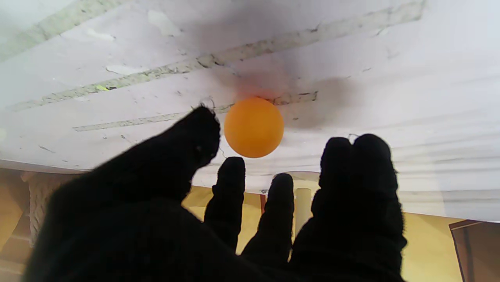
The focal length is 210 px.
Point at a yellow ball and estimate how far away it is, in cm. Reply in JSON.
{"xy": [254, 124], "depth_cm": 12.9}
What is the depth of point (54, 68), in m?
0.144
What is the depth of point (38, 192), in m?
0.513
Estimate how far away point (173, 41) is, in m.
0.113
